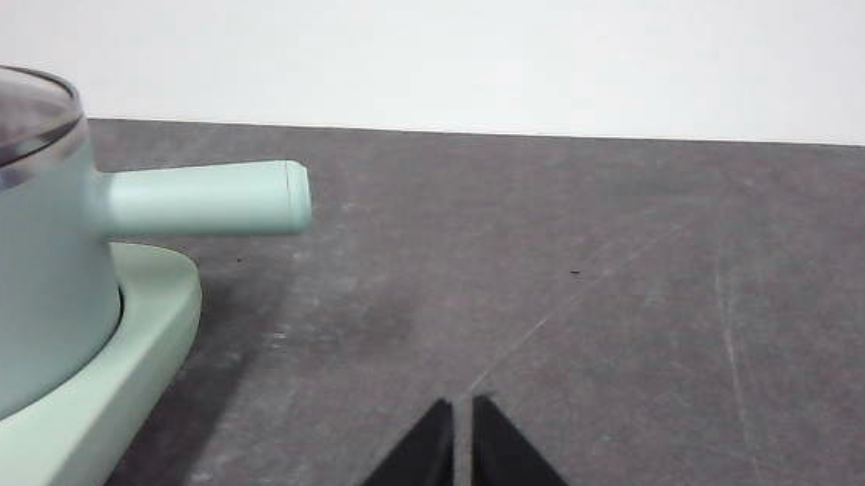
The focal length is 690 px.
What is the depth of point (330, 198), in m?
0.566
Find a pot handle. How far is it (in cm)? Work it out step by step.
Pixel: (236, 196)
Edge pixels: (201, 167), (202, 233)
Size in pixels = √((202 − 201)² + (233 − 167)²) = 66 px
Physical size ≈ 2.7 cm
Distance = focal length × physical size ÷ size in pixels = 690 × 2.7 ÷ 66 = 28.2 cm
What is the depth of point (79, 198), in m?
0.260
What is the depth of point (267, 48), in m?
0.696
